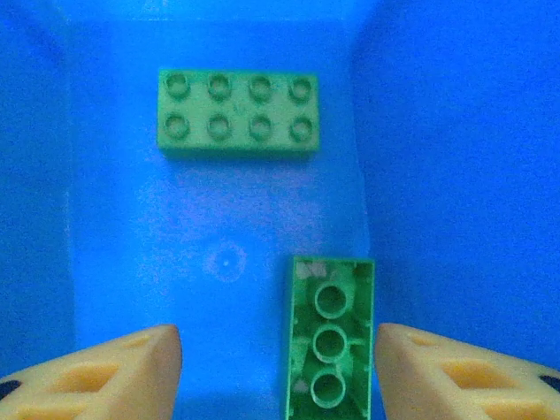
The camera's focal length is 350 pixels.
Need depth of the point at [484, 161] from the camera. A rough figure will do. 84 millimetres
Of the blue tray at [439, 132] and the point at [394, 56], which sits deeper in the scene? The point at [394, 56]
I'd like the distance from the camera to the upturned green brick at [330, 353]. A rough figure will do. 129 millimetres
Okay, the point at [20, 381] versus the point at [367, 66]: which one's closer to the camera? The point at [20, 381]
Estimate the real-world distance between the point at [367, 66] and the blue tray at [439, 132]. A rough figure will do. 58 millimetres
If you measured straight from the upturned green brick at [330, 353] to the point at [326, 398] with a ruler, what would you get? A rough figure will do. 16 millimetres
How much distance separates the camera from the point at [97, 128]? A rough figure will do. 146 millimetres
